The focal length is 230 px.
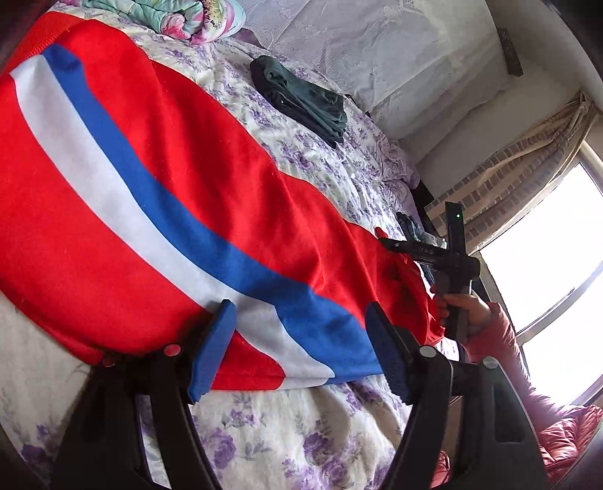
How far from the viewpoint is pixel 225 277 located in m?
0.112

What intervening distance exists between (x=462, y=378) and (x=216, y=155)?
0.492 ft

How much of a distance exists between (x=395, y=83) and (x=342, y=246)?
2.827 ft

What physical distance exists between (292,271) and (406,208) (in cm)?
90.8

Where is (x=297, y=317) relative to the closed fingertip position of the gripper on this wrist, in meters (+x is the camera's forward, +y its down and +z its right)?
(0.001, 0.007, -0.001)

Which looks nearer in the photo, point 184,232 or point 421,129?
point 184,232

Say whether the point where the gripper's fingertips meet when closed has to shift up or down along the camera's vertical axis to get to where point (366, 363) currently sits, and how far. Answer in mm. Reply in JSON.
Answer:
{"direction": "down", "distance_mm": 50}

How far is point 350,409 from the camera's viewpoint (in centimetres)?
11.3

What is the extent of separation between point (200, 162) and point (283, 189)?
52mm

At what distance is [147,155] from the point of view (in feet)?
0.268

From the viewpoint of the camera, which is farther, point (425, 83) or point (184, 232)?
point (425, 83)

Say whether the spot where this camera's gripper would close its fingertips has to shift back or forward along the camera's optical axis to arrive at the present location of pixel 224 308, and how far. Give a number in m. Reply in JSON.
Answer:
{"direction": "back", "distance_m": 0.031}

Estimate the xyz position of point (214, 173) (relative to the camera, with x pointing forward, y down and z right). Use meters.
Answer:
(0.108, -0.037, -0.043)

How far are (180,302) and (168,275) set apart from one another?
12mm

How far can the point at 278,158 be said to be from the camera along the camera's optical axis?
0.268 metres

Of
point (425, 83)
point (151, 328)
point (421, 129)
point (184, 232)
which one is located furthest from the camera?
point (421, 129)

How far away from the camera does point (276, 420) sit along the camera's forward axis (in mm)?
91

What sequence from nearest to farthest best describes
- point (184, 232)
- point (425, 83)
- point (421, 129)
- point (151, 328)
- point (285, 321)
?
point (151, 328) → point (184, 232) → point (285, 321) → point (425, 83) → point (421, 129)

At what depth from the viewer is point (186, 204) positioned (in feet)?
0.320

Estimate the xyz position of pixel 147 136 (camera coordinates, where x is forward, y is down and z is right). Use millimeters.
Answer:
(80, -51, -69)

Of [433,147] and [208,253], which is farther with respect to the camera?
[433,147]

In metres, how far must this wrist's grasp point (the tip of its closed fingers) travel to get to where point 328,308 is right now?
0.027

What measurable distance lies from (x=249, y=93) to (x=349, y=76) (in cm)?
54.2

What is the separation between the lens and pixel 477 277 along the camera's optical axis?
0.261 meters

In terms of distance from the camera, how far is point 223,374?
0.287 feet

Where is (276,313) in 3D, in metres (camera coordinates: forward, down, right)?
(0.125, 0.036, -0.013)

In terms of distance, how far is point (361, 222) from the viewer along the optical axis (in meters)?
0.360
